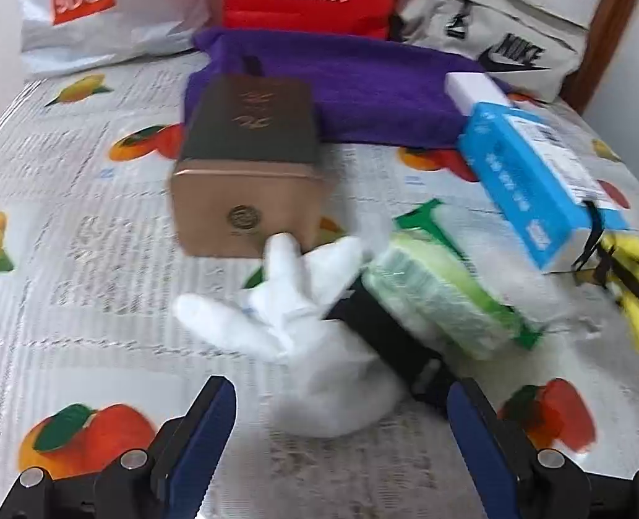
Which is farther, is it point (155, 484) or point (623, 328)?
point (623, 328)

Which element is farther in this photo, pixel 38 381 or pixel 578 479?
pixel 38 381

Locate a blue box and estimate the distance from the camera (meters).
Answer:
(540, 177), 0.242 meters

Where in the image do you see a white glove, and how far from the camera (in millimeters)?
(299, 313), 177 millimeters

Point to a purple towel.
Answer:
(367, 91)

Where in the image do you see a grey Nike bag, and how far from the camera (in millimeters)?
(497, 29), 441 millimeters

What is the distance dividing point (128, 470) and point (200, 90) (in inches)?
10.54

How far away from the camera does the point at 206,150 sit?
0.19 meters

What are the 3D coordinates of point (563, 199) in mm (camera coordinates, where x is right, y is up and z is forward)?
(173, 46, 229)

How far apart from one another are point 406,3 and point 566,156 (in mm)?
352

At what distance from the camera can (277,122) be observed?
0.21 meters

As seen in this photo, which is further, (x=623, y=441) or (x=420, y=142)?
(x=420, y=142)

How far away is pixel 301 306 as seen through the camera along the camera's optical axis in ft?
0.58

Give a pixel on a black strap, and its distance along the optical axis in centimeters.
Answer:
(386, 344), 17.1 centimeters

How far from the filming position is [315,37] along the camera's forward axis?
0.42m

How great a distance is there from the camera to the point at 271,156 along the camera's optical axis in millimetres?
189

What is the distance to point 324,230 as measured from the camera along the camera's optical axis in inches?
9.81

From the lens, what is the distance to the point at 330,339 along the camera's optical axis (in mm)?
166

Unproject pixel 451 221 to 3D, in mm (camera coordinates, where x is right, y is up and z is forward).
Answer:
(97, 29, 268)

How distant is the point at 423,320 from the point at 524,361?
0.295 ft

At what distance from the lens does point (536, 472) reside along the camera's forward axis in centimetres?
6.5

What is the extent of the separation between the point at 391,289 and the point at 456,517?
116 millimetres

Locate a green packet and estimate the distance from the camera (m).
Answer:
[441, 295], 0.168 m
